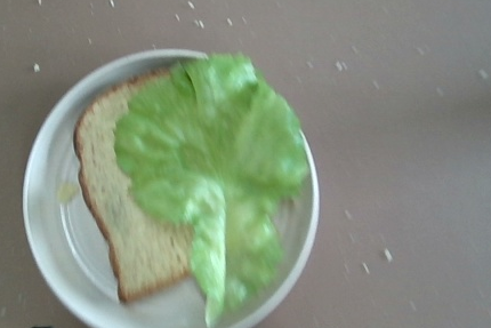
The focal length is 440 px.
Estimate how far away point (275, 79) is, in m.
0.321
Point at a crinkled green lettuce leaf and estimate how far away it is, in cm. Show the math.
Location: (210, 151)
Endpoints: (168, 76), (277, 264)
Span in pixels = √((277 - 168)² + (264 - 76)²) = 217 px
Real span ≈ 14.5 cm
Distance from the camera = focal length × real span / span in pixels = 440 × 14.5 / 217 = 29.4 cm
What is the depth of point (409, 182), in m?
0.311
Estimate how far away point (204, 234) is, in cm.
29.2
